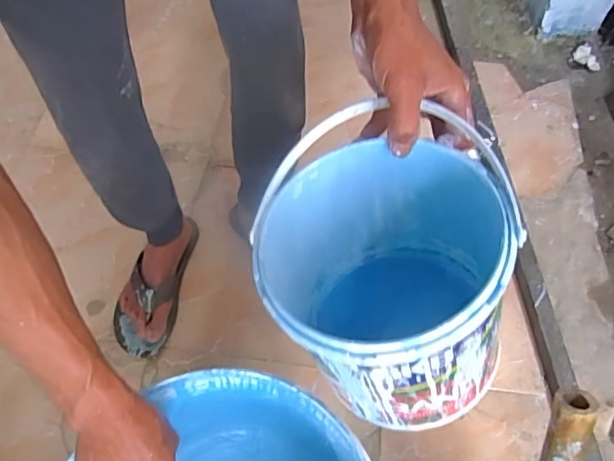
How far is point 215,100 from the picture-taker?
1200 millimetres

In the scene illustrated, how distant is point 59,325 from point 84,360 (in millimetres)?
34

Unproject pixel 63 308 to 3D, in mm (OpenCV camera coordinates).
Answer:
(-182, 58, 389)

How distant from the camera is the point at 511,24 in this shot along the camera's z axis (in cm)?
135.1

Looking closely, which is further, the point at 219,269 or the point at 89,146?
the point at 219,269

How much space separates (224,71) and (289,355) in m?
0.704

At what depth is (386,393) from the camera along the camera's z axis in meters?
0.387

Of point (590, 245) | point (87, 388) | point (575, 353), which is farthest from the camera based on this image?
point (590, 245)

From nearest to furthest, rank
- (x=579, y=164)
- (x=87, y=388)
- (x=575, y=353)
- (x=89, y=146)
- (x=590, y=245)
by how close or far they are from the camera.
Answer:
(x=87, y=388)
(x=89, y=146)
(x=575, y=353)
(x=590, y=245)
(x=579, y=164)

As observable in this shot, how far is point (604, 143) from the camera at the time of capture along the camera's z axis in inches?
45.46

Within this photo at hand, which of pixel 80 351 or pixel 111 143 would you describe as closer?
pixel 80 351

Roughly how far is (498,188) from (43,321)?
1.105 feet

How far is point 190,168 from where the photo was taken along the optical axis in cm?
110.5

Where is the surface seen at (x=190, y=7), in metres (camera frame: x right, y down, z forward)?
(-0.303, -0.579, 1.360)

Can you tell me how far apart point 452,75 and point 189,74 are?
93.4cm

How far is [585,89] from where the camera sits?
1230 mm

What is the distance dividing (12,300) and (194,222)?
2.177 feet

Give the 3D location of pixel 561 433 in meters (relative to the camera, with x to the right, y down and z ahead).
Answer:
(0.228, 0.182, 0.466)

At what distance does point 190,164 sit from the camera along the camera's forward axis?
111.1 cm

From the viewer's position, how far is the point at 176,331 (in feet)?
2.996

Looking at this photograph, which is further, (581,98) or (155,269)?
(581,98)

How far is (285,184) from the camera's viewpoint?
413mm
